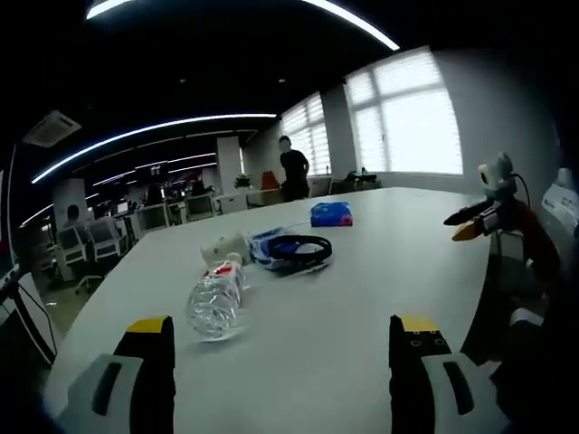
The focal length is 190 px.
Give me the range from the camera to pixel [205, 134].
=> 482.4 centimetres
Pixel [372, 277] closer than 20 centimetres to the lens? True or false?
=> False
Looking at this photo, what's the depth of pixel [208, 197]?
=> 298.5 centimetres
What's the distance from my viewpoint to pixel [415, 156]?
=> 184.7 centimetres
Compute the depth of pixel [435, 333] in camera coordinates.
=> 6.5 centimetres
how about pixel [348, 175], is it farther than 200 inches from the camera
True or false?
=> False
